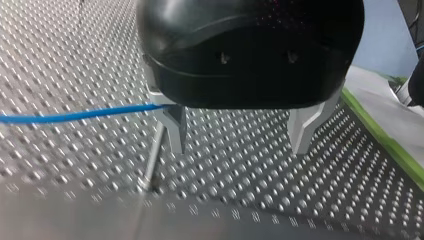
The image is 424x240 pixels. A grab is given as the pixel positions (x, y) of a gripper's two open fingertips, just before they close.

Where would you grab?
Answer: [[87, 108], [98, 129]]

